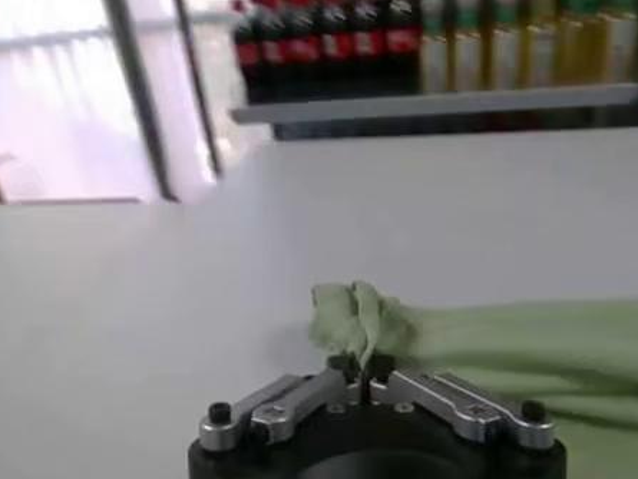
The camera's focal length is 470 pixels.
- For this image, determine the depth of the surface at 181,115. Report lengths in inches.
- Around 75.8 in.
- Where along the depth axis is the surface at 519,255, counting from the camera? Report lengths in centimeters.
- 31.9 cm.
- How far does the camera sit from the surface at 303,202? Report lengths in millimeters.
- The depth is 439 mm.
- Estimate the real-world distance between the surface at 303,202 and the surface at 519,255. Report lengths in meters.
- The distance is about 0.198 m.
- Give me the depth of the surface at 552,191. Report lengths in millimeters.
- The surface at 552,191 sits about 395 mm away.
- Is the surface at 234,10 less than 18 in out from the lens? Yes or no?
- No
